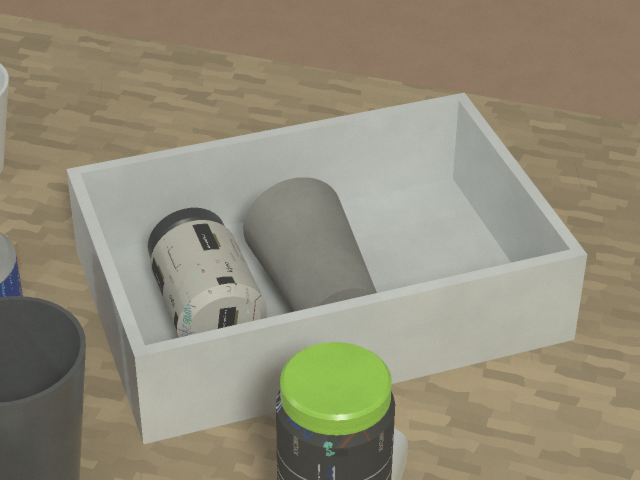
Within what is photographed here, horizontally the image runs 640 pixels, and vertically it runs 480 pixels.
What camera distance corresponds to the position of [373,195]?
1141mm

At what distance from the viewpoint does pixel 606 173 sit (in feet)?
3.839

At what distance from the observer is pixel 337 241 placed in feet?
3.269

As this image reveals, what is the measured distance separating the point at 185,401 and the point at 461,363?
0.621 ft

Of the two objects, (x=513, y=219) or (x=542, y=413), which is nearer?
(x=542, y=413)

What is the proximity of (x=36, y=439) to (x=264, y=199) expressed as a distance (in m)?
0.262

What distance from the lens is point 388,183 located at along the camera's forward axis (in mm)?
1140

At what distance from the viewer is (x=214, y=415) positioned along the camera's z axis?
0.950m

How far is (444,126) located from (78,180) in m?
0.278

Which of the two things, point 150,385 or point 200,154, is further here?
point 200,154

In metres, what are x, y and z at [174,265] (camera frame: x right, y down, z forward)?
(-0.096, 0.017, 0.994)

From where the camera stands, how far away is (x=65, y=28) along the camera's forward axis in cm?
133.4

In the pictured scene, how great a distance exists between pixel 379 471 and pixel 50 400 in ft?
0.609

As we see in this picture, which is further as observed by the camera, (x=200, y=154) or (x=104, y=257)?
(x=200, y=154)

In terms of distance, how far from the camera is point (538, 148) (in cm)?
119.6

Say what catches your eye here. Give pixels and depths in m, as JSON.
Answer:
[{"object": "jar", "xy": [202, 273], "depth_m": 0.976}]

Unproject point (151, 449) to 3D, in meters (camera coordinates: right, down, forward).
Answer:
(-0.105, 0.131, 0.941)

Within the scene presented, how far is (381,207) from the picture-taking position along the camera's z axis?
1.130 metres
